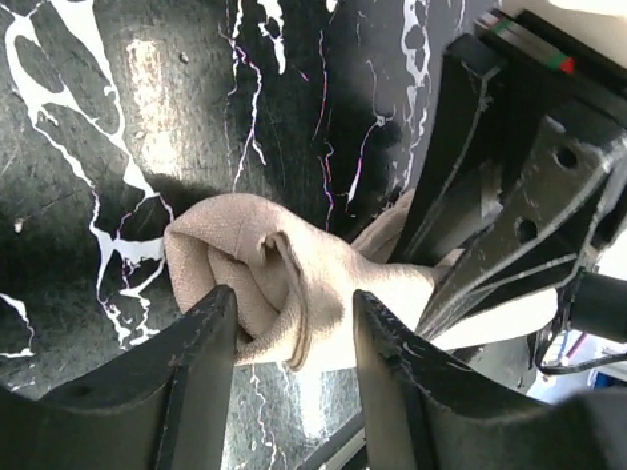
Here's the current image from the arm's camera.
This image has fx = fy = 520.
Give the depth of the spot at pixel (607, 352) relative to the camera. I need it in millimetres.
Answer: About 551 millimetres
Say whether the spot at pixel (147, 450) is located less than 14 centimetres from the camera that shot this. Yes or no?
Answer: Yes
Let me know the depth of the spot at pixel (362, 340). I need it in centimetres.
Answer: About 13.2 centimetres
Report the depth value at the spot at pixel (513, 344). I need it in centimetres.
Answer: About 44.8 centimetres
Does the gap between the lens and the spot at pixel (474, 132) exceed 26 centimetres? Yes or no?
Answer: No
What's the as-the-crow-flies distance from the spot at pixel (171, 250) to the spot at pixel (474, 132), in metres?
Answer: About 0.111 metres
